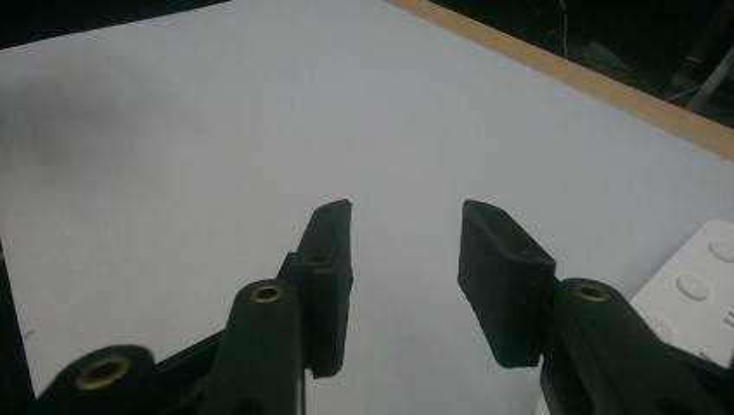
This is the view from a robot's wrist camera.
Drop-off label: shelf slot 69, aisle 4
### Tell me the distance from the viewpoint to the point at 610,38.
150.5cm

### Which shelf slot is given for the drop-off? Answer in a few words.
Shelf slot 69

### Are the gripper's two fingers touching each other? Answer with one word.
No

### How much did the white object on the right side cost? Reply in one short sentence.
I can't tell its price from the photo.

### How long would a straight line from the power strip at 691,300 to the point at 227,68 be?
44.3cm

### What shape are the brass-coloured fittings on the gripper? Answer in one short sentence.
They are round rings with a hole in the middle.

